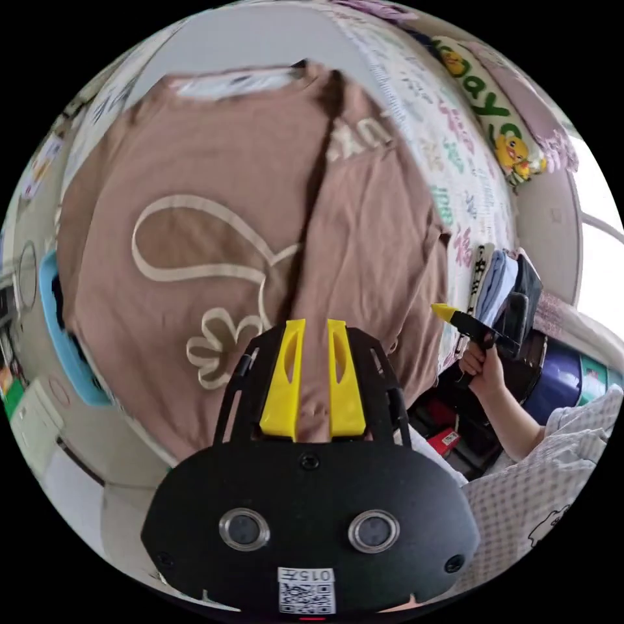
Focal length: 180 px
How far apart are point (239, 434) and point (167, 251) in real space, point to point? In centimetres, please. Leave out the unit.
18.6
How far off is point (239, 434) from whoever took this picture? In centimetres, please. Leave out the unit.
5.6
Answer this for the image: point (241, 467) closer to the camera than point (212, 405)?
yes
